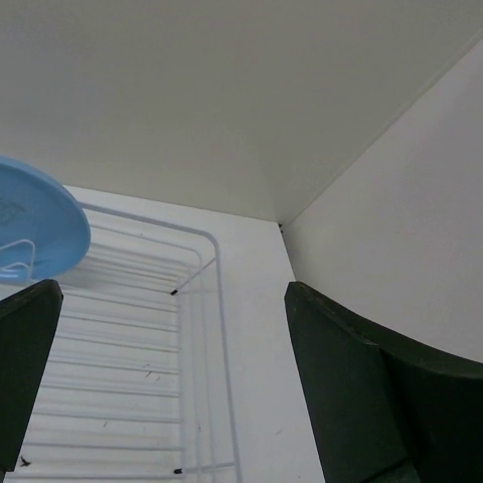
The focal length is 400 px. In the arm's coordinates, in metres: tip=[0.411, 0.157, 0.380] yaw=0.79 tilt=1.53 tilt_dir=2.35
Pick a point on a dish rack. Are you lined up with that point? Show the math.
Dish rack: pixel (134, 401)
Going straight down, the gripper lands at: (59, 450)
Gap right in the picture ~ 0.077 m
Gap up in the picture ~ 0.060 m
Picture right, in the arm's axes = (cos(yaw), sin(yaw)) = (cos(0.79), sin(0.79)) = (0.704, 0.710)
Picture up, in the arm's axes = (-sin(yaw), cos(yaw)) = (-0.710, 0.704)
Move = gap right * picture right + gap up * picture up = 0.077 * (0.704, 0.710) + 0.060 * (-0.710, 0.704) = (0.012, 0.097) m
New position = tip + move = (0.411, 0.157) + (0.012, 0.097) = (0.423, 0.254) m
Distance to move = sqrt(0.012**2 + 0.097**2) = 0.098 m
Lined up (within 0.02 m)? 0.098 >= 0.02, so no
